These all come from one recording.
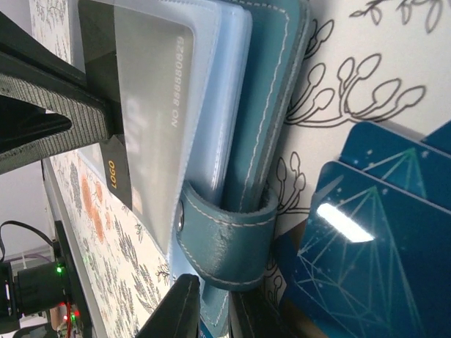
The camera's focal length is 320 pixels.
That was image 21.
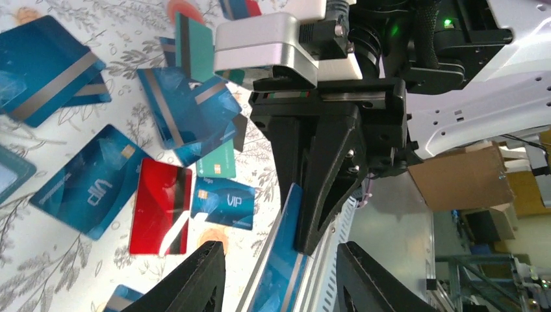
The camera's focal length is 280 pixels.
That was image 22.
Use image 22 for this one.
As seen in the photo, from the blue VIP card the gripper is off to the right.
